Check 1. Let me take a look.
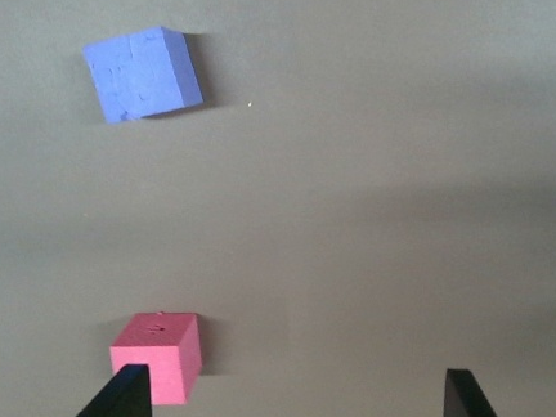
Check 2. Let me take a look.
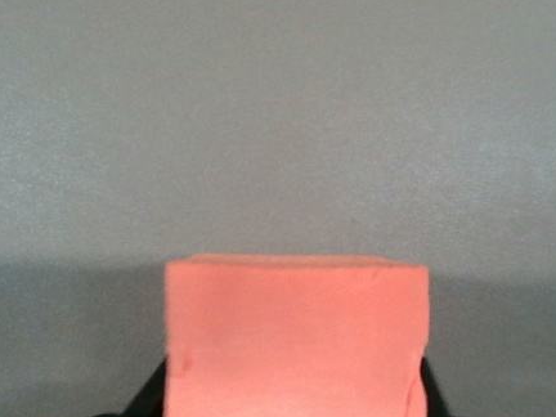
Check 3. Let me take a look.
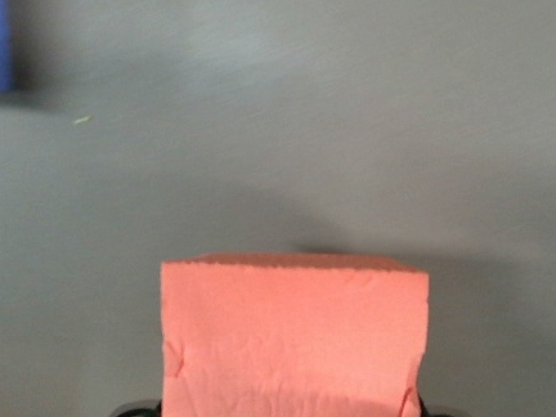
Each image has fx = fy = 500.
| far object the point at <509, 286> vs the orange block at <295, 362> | The point at <509, 286> |
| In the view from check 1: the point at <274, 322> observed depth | 489mm |
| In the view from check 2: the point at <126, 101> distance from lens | 169mm |
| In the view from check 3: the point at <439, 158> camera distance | 191mm |
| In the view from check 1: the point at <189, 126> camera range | 444mm |
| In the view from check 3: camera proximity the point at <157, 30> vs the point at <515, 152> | The point at <515, 152> |
